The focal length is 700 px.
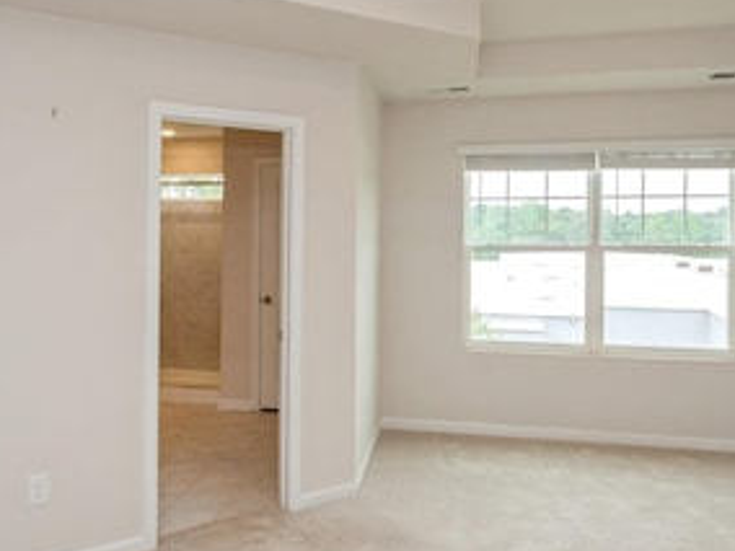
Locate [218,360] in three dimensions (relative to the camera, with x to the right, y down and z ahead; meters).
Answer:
(-1.49, 0.83, 6.84)

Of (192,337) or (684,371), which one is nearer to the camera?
(684,371)

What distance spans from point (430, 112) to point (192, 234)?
2.97 m

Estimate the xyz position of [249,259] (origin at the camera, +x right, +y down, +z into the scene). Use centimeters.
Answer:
(-103, -14, 596)

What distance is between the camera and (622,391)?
5.15 m

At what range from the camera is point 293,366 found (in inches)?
150

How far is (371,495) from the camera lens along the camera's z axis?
160 inches

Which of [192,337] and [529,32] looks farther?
[192,337]

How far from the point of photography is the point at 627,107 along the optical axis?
196 inches

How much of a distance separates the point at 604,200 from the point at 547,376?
133cm

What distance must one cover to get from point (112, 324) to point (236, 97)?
1282 mm

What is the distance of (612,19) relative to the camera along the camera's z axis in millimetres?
3965

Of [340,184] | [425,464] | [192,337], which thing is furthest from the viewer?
[192,337]

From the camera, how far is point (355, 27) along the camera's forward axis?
10.6 ft

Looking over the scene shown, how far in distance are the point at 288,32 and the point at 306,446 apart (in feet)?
7.18

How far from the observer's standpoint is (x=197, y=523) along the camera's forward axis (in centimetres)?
361

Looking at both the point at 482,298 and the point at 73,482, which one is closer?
the point at 73,482

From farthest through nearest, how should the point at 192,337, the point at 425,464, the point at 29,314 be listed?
the point at 192,337, the point at 425,464, the point at 29,314

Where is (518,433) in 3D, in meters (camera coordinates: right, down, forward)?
(1.08, 1.14, 5.26)

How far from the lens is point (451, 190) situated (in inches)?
206

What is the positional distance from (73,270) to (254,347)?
3.09 metres

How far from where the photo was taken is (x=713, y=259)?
5058mm

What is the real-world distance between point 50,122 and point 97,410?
1.29 metres
